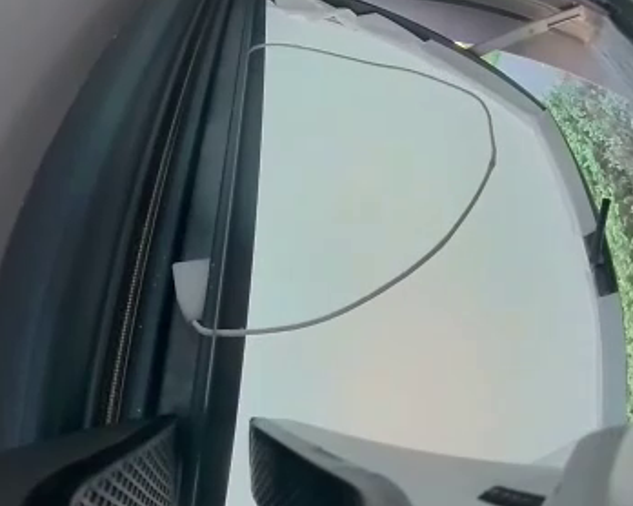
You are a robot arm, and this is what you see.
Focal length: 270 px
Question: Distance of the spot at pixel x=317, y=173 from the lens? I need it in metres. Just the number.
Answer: 0.295

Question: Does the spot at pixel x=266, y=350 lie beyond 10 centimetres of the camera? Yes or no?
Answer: Yes.

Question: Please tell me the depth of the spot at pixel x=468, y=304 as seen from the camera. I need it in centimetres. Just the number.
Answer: 31.2

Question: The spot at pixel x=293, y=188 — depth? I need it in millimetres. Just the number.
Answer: 277

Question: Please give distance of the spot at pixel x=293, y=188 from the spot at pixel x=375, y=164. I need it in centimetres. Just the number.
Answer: 11.4

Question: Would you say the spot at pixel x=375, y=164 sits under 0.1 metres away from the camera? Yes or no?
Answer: No.

